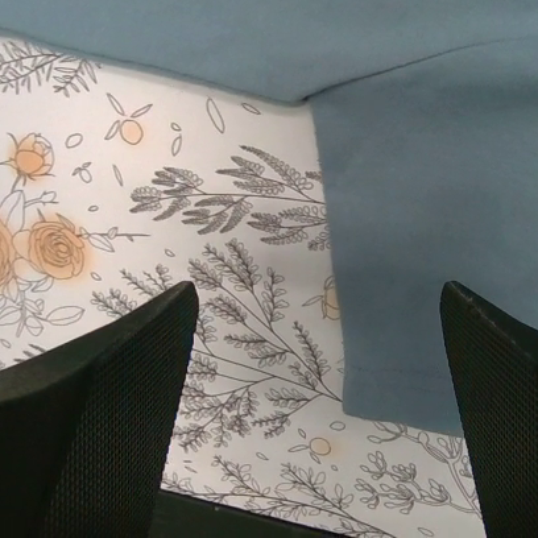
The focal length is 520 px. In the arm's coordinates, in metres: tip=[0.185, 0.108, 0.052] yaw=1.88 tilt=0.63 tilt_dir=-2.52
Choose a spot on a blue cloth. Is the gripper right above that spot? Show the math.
Blue cloth: pixel (520, 75)
Where the gripper would land: (345, 249)
Offset right in the image ≈ 0.055 m
Offset up in the image ≈ 0.060 m
Image right, in the arm's axes = (cos(yaw), sin(yaw)) = (cos(1.88), sin(1.88)) = (-0.304, 0.953)
Image up, in the arm's axes = (-sin(yaw), cos(yaw)) = (-0.953, -0.304)
Move = offset right × image right + offset up × image up = 0.055 × (-0.304, 0.953) + 0.060 × (-0.953, -0.304) = (-0.074, 0.034) m
New position = tip + move = (0.185, 0.108) + (-0.074, 0.034) = (0.111, 0.142) m
Length of the move = √((-0.074)² + 0.034²) = 0.081 m
Lined up (within 0.02 m)? 0.081 ≥ 0.02, so no
